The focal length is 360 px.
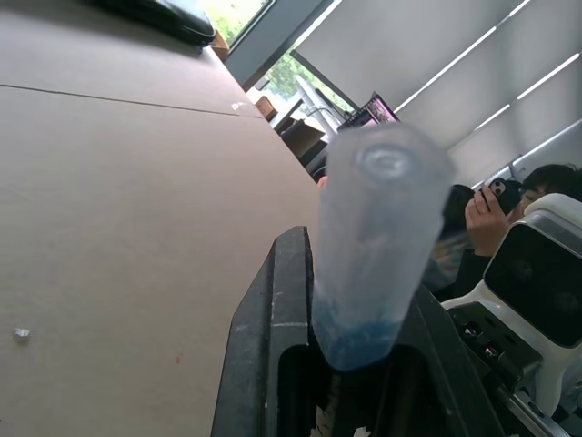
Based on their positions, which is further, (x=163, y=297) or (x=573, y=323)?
(x=163, y=297)

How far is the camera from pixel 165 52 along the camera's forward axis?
52.5 centimetres

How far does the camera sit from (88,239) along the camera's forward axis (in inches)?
9.12

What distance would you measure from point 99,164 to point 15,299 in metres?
0.133

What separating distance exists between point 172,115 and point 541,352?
0.408m

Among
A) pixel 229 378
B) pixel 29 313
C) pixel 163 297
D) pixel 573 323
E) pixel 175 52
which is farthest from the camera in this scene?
pixel 175 52

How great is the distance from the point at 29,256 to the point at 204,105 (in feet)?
1.197

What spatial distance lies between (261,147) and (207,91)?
0.119m

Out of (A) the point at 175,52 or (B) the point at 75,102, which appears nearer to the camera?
(B) the point at 75,102

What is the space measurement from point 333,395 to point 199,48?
2.347 feet

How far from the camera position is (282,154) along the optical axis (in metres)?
0.660

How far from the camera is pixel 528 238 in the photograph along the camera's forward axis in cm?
14.5

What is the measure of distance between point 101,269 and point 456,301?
211mm

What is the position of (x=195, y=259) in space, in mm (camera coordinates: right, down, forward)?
(-78, 33, 296)

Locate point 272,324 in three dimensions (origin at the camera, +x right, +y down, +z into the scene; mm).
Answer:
(-3, 18, 62)

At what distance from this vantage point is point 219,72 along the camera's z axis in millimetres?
674

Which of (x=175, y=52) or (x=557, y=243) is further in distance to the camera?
(x=175, y=52)

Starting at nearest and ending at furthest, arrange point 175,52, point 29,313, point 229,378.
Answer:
point 229,378
point 29,313
point 175,52

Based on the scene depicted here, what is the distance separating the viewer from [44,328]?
0.180 meters

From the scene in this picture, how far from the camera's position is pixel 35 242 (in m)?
0.204

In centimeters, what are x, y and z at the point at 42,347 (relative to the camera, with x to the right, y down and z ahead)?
(-12.2, 6.3, 17.4)

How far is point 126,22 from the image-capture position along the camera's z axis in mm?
491

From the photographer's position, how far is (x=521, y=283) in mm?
148
